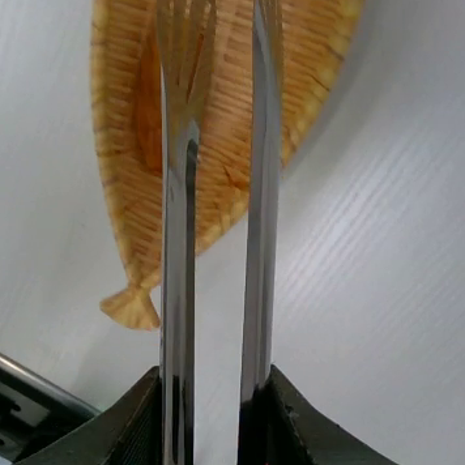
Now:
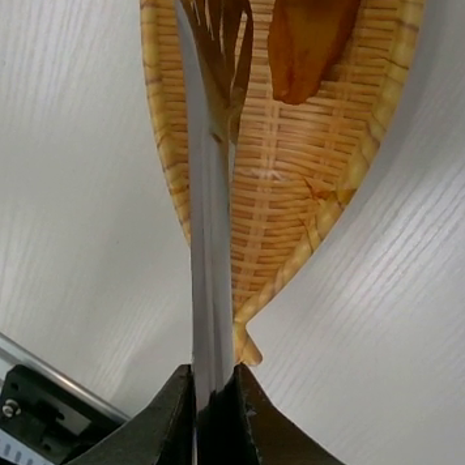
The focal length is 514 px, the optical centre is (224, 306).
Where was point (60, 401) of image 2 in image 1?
[17, 392]
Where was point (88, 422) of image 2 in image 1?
[46, 412]
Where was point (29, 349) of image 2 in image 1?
out of view
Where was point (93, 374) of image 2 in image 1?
[50, 362]
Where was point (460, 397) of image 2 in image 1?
[406, 366]
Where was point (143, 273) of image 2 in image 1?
[106, 257]
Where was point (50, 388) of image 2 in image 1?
[3, 379]
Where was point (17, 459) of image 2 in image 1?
out of view
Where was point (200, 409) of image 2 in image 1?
moved
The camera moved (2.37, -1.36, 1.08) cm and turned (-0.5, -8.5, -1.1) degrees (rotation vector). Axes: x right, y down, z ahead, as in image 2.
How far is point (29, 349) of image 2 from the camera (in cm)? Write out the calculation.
In image 1: out of view, so can't triangulate
Depth by eye ≈ 36.4 cm
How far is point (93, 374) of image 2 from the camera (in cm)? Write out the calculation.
In image 1: (50, 362)
Lens distortion: small
With the camera's turn undone = (50, 362) rotated by (0.5, 8.5, 1.1) degrees = (131, 353)
Shift in x = 131 − 93 = 38 px
Pixels from centre = 131 − 224 = -93 px
Depth = (focal length × move right − pixels from centre × move ahead) ÷ shift = (514 × 2.37 − (-93) × 1.08) ÷ 38 = (1218.18 − (-100.44)) ÷ 38 = 1318.62 ÷ 38 = 34.7 cm
